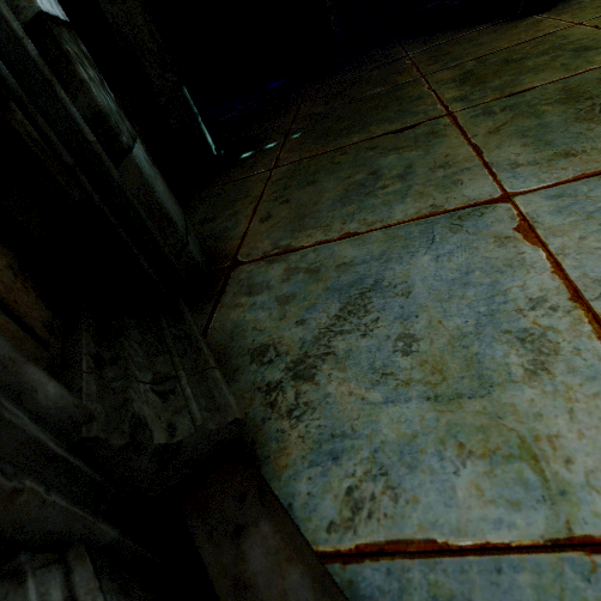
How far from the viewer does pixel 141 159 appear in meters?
1.39

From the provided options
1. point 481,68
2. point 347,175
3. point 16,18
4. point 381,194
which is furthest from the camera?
point 481,68

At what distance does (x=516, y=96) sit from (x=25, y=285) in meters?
2.41

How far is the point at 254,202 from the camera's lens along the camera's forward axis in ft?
7.14

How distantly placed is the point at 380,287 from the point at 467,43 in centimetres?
342

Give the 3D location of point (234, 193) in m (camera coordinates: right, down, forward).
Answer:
(-0.41, -0.66, 2.42)

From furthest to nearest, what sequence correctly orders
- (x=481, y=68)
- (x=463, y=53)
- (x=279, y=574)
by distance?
(x=463, y=53), (x=481, y=68), (x=279, y=574)

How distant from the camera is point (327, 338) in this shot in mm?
1122

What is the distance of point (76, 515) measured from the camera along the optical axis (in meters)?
0.63

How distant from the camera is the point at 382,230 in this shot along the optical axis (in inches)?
58.1

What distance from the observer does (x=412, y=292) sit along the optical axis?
1140 mm

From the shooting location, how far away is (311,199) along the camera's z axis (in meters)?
1.94

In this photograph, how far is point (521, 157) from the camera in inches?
60.3

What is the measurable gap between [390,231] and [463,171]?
48cm

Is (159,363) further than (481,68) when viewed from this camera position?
No

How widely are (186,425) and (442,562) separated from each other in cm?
56

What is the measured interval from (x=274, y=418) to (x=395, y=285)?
1.81 ft

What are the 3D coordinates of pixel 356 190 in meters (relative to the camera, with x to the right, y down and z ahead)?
(0.27, -0.53, 1.83)

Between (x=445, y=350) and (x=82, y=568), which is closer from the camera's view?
(x=82, y=568)

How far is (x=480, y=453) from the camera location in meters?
0.72

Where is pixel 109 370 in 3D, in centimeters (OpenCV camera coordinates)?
(-46, 17, 96)

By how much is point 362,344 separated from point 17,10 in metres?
1.24

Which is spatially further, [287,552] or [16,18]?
[16,18]
